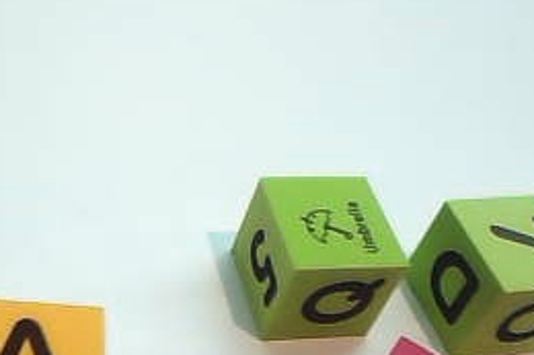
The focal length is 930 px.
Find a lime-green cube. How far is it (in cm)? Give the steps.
Position in the image: (319, 257)
Edges: (235, 260), (401, 251)
Size in pixels = √((401 − 235)² + (260 − 251)²) = 166 px
Actual size ≈ 7.4 cm
Distance = focal length × actual size ÷ size in pixels = 930 × 7.4 ÷ 166 = 41.5 cm
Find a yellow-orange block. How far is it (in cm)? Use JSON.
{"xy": [23, 353], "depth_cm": 31.4}
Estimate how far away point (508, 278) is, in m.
0.39
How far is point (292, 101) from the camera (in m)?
0.53
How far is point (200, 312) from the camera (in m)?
0.41
